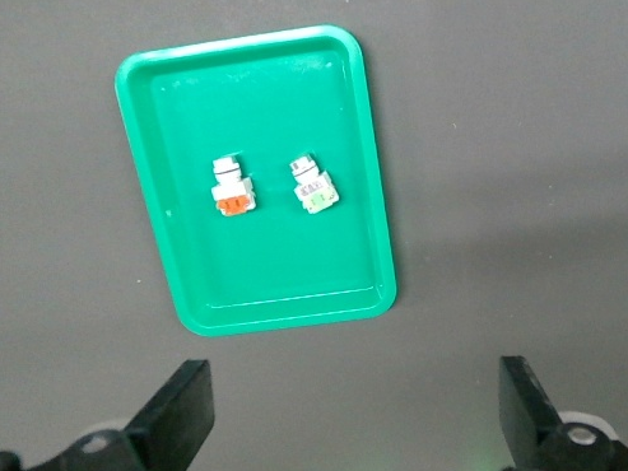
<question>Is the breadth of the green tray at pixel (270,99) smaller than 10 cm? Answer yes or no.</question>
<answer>no</answer>
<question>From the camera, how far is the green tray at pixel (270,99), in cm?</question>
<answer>54.7</answer>
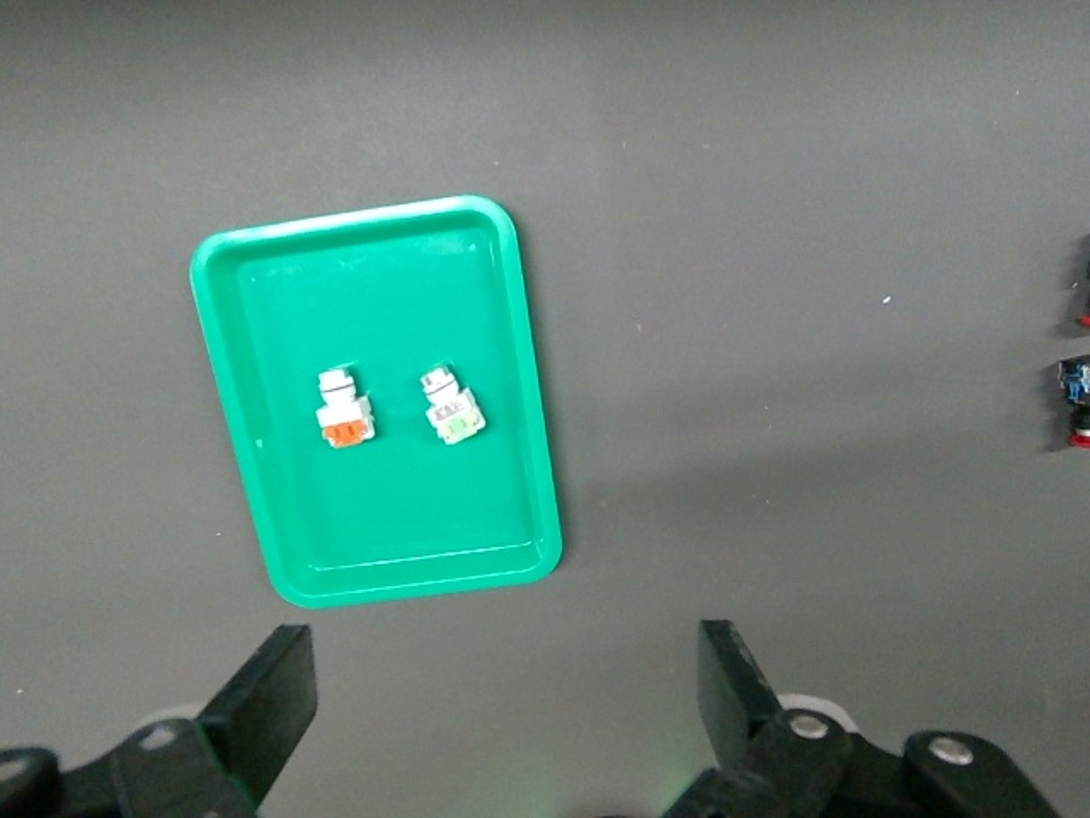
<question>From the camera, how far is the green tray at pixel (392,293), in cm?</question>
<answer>55.3</answer>
